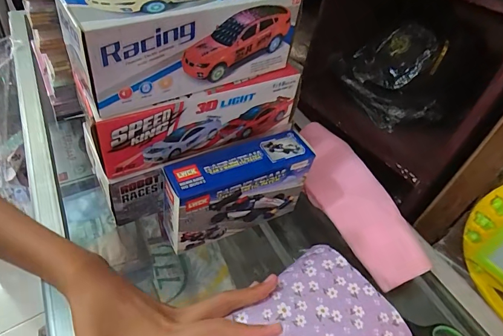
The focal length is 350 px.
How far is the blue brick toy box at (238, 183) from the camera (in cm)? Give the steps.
Edge pixels: (162, 212), (314, 159)
Actual size ≈ 16.4 cm
Size in the image = sqrt((314 - 162)^2 + (212 - 159)^2) = 161 px
Distance from the camera = focal length * actual size / size in the image = 350 * 16.4 / 161 = 35.7 cm
